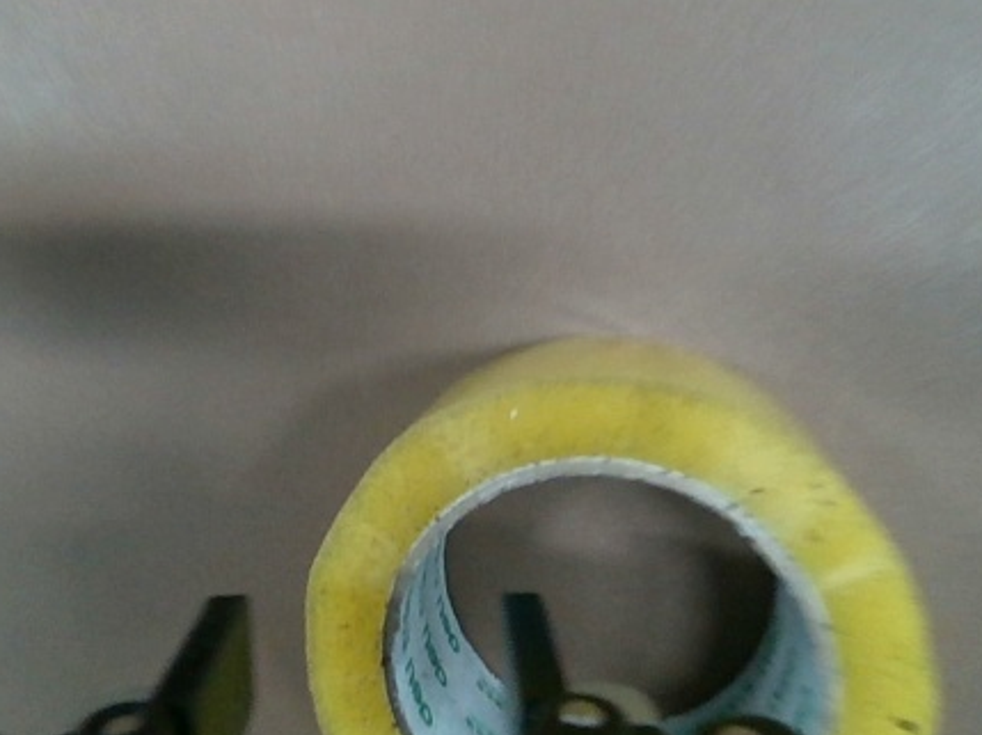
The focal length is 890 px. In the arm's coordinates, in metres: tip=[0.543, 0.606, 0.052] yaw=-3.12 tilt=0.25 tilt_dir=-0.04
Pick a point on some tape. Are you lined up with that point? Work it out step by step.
Tape: at (612, 447)
Going straight down, the gripper lands at: (385, 620)
Offset right in the image ≈ 0.042 m
Offset up in the image ≈ 0.037 m
Image right, in the arm's axes = (cos(yaw), sin(yaw)) = (cos(-3.12), sin(-3.12)) = (-1.000, -0.022)
Image up, in the arm's axes = (-sin(yaw), cos(yaw)) = (0.022, -1.000)
Move = offset right × image right + offset up × image up = 0.042 × (-1.000, -0.022) + 0.037 × (0.022, -1.000) = (-0.041, -0.038) m
Goal = tip + move = (0.543, 0.606) + (-0.041, -0.038) = (0.502, 0.568) m
Length of the move = √((-0.041)² + (-0.038)²) = 0.056 m
Lined up (within 0.02 m)? 0.056 ≥ 0.02, so no
